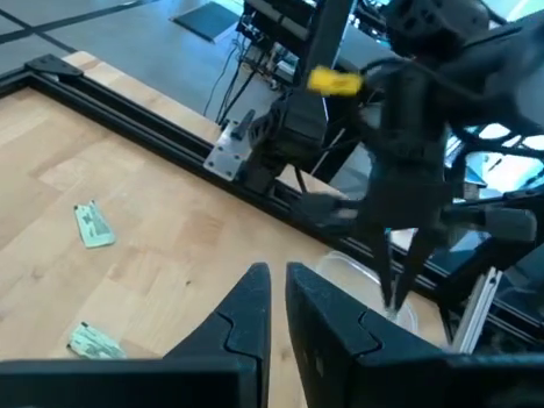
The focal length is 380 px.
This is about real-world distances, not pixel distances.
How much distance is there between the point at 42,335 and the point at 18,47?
235.1 cm

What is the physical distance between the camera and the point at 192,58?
3.050 metres

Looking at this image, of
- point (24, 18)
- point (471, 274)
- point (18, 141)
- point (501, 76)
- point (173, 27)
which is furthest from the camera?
point (173, 27)

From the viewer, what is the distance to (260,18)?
40.57 inches

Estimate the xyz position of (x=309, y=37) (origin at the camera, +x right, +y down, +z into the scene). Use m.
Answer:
(0.049, -0.219, 0.504)

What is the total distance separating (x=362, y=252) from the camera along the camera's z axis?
0.596 m

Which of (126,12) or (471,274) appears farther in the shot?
(126,12)

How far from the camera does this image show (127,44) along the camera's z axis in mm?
2669

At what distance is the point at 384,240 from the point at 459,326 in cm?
35.6

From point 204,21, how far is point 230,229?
389.4cm

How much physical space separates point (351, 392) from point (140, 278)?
1.184 feet

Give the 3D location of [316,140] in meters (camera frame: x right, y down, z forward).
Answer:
(0.058, -0.085, 0.510)

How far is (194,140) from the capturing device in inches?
23.25

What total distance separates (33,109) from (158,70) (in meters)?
2.349

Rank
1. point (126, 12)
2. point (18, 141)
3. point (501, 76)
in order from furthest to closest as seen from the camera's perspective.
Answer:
point (126, 12)
point (18, 141)
point (501, 76)

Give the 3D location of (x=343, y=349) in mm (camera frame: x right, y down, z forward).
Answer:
(12, 24, 63)

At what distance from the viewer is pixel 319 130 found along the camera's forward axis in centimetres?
50.8

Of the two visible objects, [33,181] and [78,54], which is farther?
[78,54]

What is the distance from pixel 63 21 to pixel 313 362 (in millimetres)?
3077

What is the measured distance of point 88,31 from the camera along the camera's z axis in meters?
2.541

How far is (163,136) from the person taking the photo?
1.873 feet

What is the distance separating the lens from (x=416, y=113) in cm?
30.7

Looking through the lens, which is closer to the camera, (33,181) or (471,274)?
(33,181)
